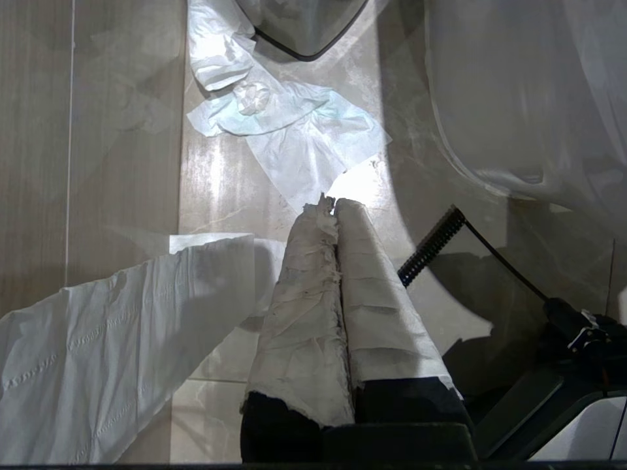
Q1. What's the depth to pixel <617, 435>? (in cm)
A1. Close to 36.6cm.

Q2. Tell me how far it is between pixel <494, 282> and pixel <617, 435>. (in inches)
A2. I'd say 10.2in.

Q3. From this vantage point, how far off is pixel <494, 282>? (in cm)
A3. It's roughly 60.4cm from the lens.

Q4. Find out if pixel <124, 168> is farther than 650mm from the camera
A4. No

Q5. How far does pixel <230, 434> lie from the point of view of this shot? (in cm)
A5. Maybe 62.8cm.

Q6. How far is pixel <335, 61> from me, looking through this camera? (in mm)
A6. Estimated at 596mm.

